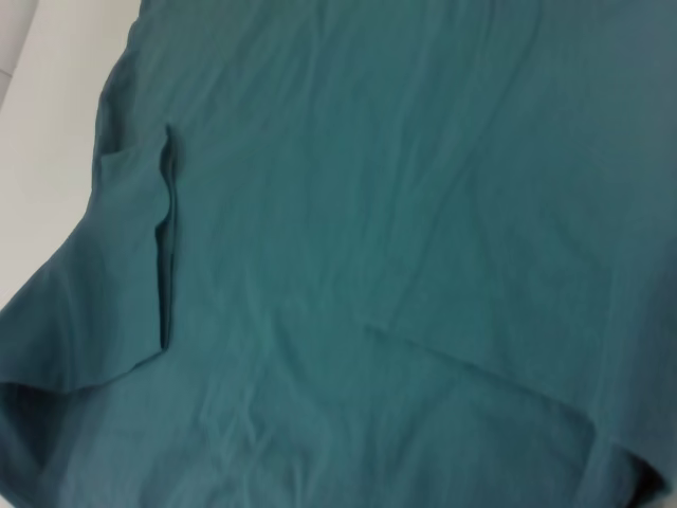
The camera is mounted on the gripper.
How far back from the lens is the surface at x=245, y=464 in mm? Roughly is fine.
approx. 311 mm
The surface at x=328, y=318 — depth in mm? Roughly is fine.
approx. 312 mm
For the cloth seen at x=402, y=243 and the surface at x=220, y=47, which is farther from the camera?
the surface at x=220, y=47
